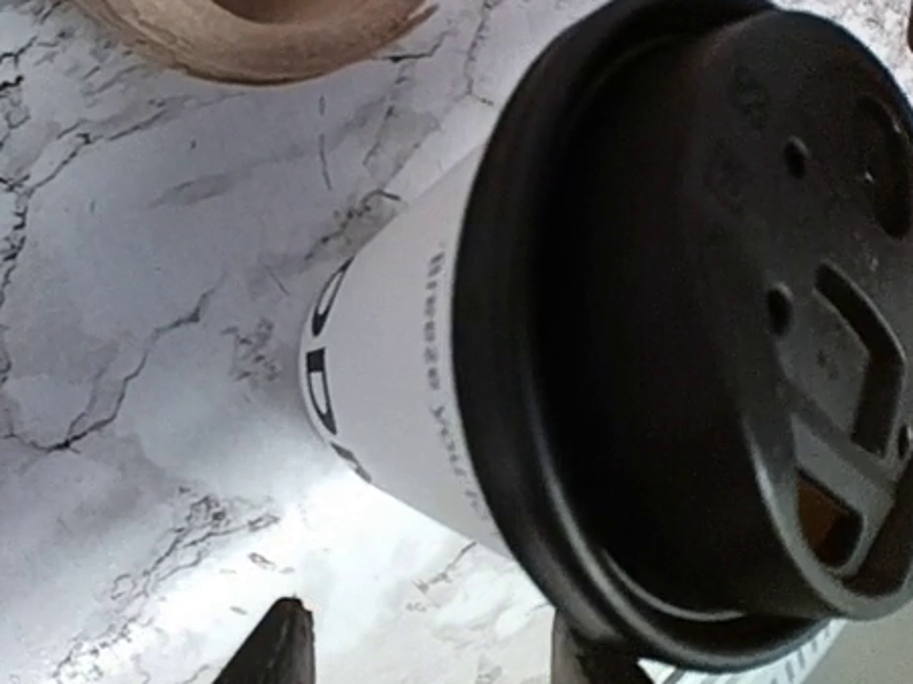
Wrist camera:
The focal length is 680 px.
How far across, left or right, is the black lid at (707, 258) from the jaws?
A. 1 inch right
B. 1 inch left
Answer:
A
